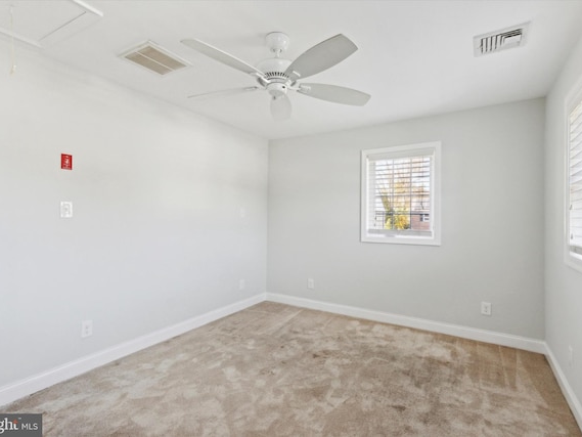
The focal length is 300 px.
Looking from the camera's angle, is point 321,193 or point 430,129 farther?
point 321,193

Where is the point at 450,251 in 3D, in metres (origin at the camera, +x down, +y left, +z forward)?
(0.35, -1.72, 3.21)

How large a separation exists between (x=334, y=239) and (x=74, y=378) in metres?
2.93

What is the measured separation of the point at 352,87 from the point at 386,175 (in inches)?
55.8

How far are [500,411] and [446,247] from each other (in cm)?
164

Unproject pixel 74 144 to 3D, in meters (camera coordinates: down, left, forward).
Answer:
(-0.58, 1.71, 2.42)

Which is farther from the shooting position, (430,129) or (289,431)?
(430,129)

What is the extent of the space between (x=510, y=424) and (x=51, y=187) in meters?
3.51

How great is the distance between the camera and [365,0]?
5.22 ft

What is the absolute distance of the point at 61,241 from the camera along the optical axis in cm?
235

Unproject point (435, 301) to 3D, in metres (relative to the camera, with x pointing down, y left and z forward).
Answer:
(0.92, -1.60, 3.29)

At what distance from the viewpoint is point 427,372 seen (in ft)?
8.01

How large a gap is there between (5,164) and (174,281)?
1.68 m

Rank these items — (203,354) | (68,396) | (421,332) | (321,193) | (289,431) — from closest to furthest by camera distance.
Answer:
(289,431) → (68,396) → (203,354) → (421,332) → (321,193)

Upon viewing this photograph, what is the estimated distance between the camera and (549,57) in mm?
2096

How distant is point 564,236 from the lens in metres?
2.15

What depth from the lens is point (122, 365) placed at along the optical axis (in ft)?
8.42

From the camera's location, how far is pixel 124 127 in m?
2.75

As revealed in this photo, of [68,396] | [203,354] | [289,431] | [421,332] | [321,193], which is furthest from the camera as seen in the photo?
[321,193]

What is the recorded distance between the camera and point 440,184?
3249 millimetres

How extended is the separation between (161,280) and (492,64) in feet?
11.3

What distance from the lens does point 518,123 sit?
2874mm

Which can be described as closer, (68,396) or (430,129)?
(68,396)
